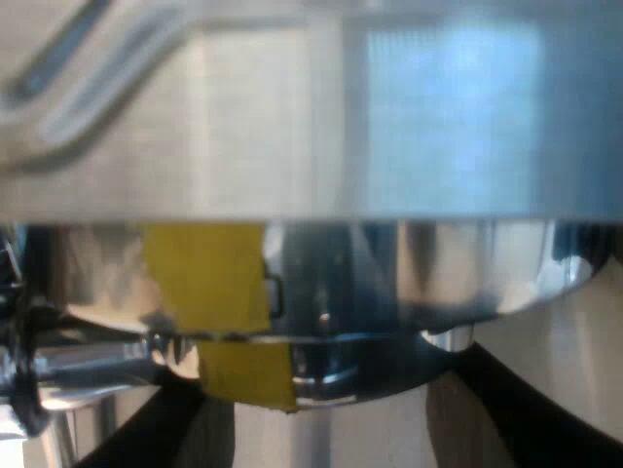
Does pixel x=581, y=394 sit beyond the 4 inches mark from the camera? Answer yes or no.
Yes
